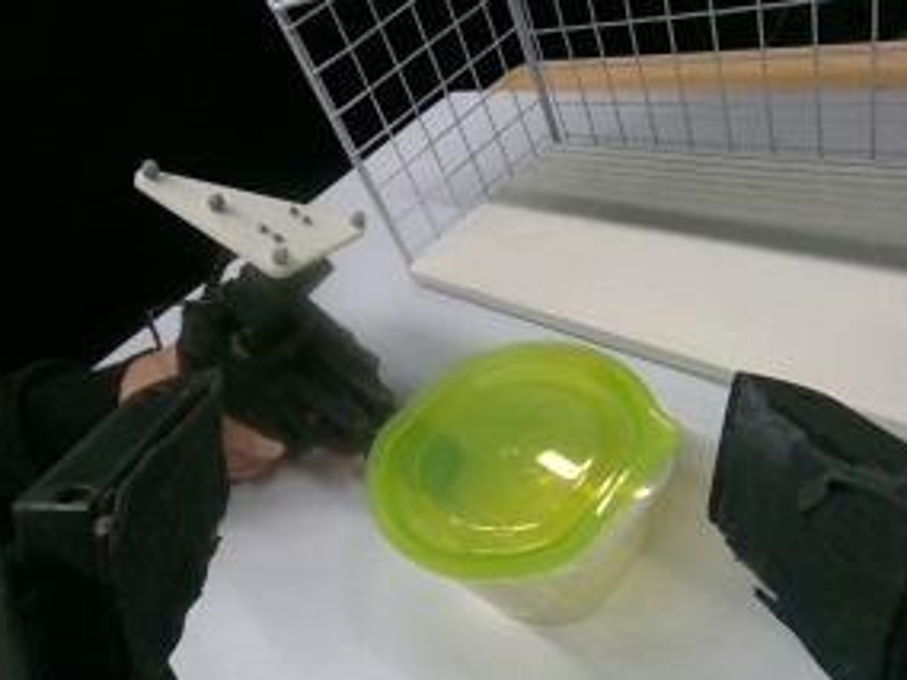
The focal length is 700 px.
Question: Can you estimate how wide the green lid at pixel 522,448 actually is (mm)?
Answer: 98 mm

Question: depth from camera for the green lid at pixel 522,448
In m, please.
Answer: 0.246 m

